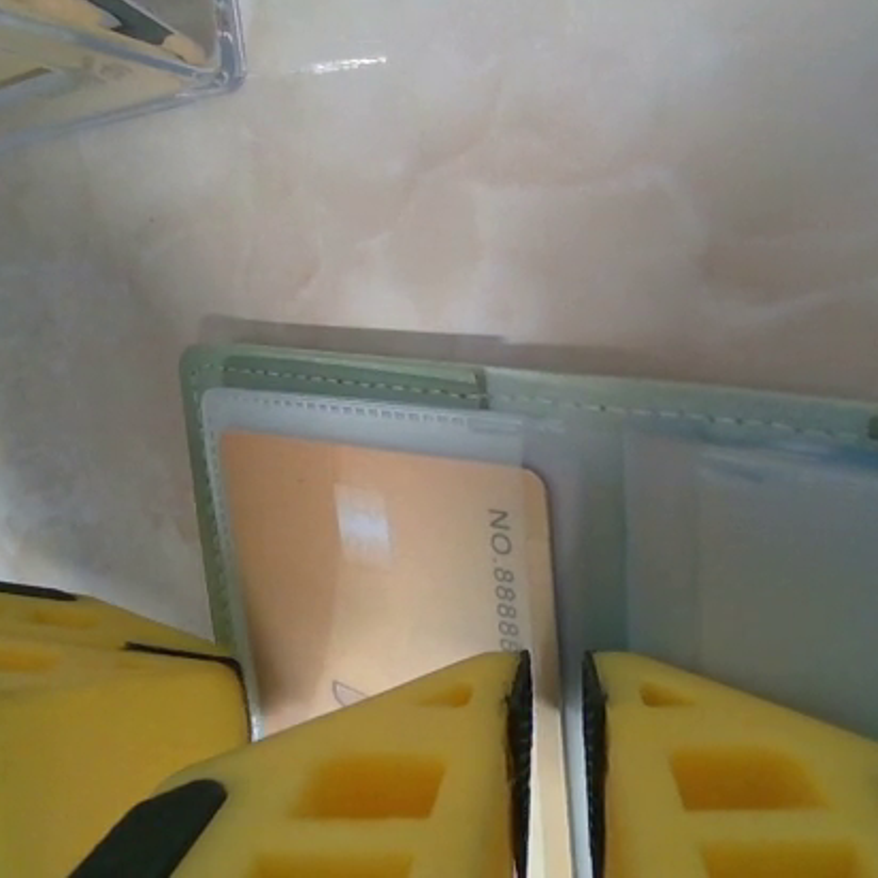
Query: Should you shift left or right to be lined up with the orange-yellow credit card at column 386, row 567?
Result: It's left for the orange-yellow credit card at column 386, row 567.
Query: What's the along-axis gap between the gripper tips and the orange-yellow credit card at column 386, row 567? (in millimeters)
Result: Around 16 millimeters forward.
